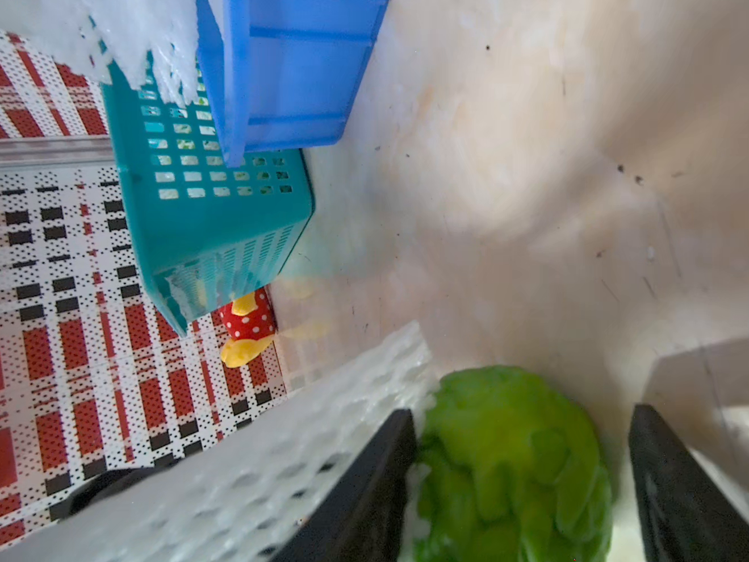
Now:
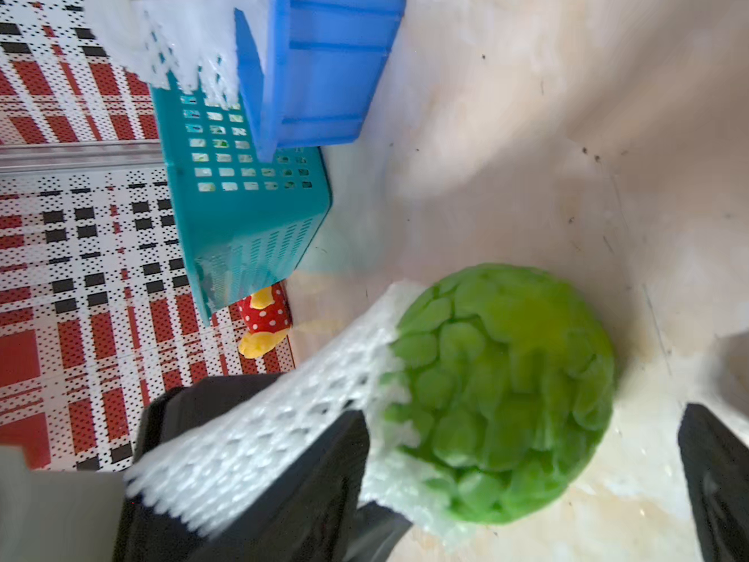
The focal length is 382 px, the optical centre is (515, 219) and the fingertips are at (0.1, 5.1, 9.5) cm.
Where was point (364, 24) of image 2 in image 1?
[343, 8]
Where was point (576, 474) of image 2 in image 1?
out of view
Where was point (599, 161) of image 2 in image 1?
[641, 184]
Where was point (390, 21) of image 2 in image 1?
[375, 5]
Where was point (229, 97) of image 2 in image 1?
[186, 93]
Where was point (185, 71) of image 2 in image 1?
[127, 62]
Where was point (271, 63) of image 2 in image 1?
[230, 54]
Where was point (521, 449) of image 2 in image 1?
out of view
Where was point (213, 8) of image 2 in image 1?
out of view
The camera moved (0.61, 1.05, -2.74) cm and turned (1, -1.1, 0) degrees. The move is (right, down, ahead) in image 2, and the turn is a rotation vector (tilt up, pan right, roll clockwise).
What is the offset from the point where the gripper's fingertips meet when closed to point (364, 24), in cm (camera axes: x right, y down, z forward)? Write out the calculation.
Same point in image 1: (343, 8)
Lens distortion: small
With the camera's turn undone = (343, 8) rotated by (-1, 1.1, 0) degrees = (353, 18)
Shift in x = 353 − 364 = -11 px
Pixels from centre = 353 − 515 = -162 px
Depth = (focal length × move right − pixels from centre × move ahead) ÷ shift = (382 × 0.61 − (-162) × (-2.74)) ÷ (-11) = (233.02 − 443.88) ÷ (-11) = -210.86 ÷ (-11) = 19.2 cm
Right of the camera ≈ -7.6 cm
Down from the camera ≈ -9.1 cm
Offset = (right, down, depth) − fingertips = (-7.6, -9.1, 19.2) − (0.1, 5.1, 9.5) = (-7.7, -14.2, 9.7) cm
Is that point where the fingertips would close? no
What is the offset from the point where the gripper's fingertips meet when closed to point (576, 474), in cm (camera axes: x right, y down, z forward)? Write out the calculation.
Same point in image 1: out of view, so can't triangulate
Estimated depth ≈ 10.9 cm
Right of the camera ≈ 1.7 cm
Down from the camera ≈ 6.8 cm
Offset = (right, down, depth) − fingertips = (1.7, 6.8, 10.9) − (0.1, 5.1, 9.5) = (1.6, 1.7, 1.4) cm
Is that point where the fingertips would close? no
